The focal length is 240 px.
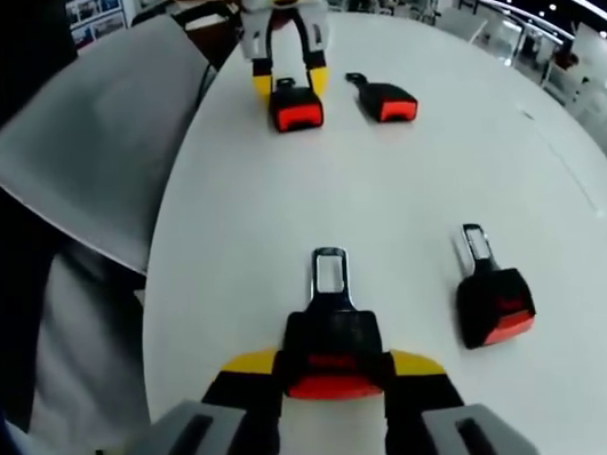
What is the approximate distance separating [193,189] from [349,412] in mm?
215

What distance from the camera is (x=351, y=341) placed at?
10.7 centimetres

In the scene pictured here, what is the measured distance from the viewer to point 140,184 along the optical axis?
210 millimetres

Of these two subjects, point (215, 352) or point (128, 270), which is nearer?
point (215, 352)

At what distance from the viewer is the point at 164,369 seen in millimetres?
123

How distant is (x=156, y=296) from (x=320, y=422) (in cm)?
14.3

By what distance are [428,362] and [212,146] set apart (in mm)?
266

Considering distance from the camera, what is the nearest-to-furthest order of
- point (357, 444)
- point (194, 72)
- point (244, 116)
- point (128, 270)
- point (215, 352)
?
point (357, 444)
point (215, 352)
point (128, 270)
point (244, 116)
point (194, 72)

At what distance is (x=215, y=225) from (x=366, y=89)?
22.4 centimetres

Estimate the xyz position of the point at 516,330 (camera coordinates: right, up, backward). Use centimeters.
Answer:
(12.9, -6.1, -9.4)

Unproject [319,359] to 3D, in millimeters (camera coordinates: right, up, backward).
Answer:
(6, -60, -98)

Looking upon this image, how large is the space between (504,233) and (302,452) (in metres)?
0.23

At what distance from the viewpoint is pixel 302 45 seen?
21.5 centimetres

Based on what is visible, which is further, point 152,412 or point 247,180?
point 247,180

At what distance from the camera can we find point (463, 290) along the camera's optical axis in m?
0.12

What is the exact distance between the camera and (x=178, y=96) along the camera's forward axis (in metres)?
0.30

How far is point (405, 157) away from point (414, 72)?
0.29 meters

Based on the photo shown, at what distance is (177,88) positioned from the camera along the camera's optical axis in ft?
0.99

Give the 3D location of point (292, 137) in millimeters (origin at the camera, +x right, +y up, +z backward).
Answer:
(-13, 92, -235)

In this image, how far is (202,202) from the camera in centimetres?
19.7

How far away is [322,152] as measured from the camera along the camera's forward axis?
21.8 cm

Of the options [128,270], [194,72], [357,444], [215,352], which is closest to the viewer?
[357,444]
